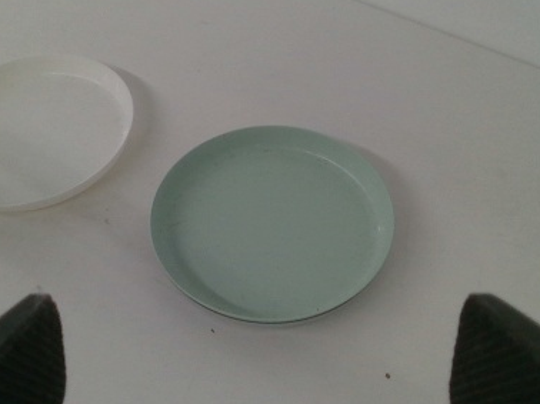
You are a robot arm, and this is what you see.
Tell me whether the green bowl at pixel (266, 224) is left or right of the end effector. Right for the green bowl at pixel (266, 224).
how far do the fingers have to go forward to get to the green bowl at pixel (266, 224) Roughly 368 millimeters ahead of the tips.
